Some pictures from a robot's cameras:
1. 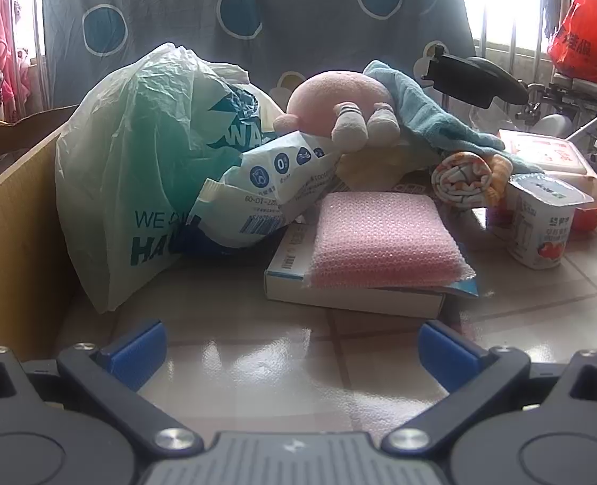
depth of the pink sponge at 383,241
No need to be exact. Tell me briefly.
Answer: The pink sponge at 383,241 sits about 22cm away.
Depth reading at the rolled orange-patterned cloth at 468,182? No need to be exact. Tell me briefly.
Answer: Its depth is about 29cm.
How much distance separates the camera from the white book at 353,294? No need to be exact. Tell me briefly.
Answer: Around 25cm.
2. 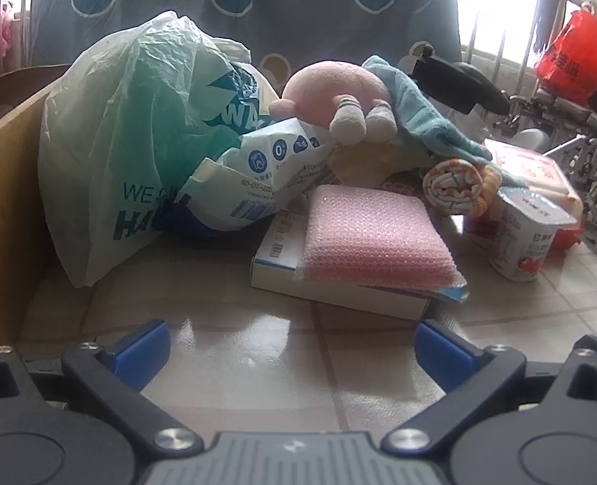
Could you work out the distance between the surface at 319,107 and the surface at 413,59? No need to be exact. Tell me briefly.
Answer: Approximately 134cm.
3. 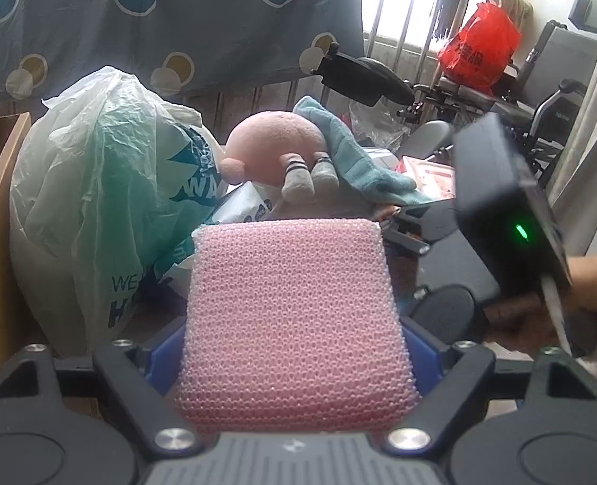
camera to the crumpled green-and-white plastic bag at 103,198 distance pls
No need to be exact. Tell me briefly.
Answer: Approximately 23cm.
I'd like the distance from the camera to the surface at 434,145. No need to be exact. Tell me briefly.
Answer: Depth: 103cm.
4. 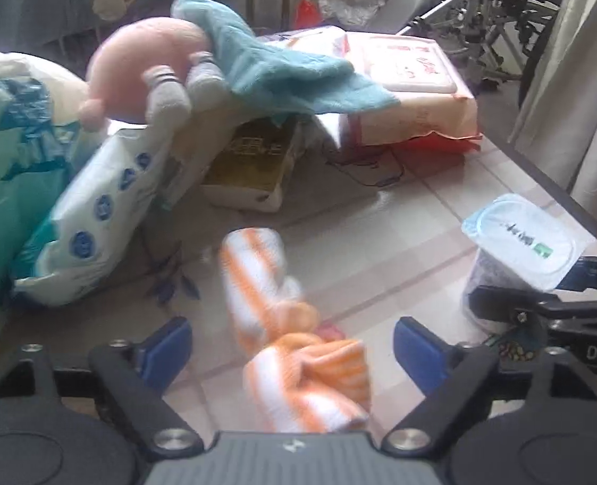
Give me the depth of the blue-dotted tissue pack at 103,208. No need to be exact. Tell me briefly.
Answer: I'd say 19cm.
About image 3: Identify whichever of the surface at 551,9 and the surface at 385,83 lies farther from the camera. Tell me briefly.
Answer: It would be the surface at 551,9.
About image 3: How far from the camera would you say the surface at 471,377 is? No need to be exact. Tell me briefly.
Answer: Depth: 8cm.
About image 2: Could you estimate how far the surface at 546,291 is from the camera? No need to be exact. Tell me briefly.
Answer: Depth: 30cm.
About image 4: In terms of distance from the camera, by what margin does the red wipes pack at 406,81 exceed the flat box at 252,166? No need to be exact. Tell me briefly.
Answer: 6cm more distance.
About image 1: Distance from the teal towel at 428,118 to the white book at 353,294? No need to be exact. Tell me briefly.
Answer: ~16cm
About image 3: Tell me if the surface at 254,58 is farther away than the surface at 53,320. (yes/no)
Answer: yes
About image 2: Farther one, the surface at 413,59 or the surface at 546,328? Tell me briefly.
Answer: the surface at 413,59
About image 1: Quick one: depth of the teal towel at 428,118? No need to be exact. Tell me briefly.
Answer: Roughly 30cm.
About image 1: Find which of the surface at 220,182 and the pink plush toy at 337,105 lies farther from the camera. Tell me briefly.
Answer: The pink plush toy at 337,105 is more distant.
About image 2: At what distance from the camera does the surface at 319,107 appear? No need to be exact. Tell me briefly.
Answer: Somewhere near 31cm.
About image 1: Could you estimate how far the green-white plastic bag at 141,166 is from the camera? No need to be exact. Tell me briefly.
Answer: I'd say 24cm.
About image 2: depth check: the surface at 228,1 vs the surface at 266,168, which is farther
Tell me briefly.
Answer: It would be the surface at 228,1.
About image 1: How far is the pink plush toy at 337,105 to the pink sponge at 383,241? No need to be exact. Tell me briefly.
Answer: It comes to 15cm.
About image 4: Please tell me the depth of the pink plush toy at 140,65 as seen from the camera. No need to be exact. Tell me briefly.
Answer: 23cm, roughly.
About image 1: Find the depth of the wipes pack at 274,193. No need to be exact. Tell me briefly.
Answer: Roughly 26cm.
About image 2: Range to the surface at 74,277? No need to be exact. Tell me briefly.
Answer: 23cm from the camera.
